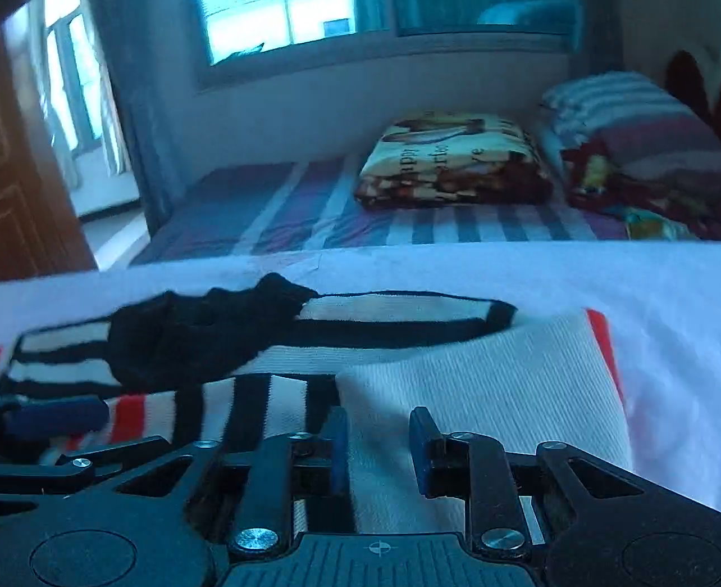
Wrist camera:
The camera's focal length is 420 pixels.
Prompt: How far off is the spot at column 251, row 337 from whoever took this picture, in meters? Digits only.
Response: 0.238

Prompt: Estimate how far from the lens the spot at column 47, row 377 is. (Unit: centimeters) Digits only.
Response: 23.7

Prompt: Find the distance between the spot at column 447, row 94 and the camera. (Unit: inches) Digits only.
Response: 57.2

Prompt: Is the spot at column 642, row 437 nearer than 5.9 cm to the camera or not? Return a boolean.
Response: false

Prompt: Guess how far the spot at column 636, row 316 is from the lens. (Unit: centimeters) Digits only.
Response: 20.8

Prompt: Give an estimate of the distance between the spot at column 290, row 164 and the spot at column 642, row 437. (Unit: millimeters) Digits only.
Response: 1622

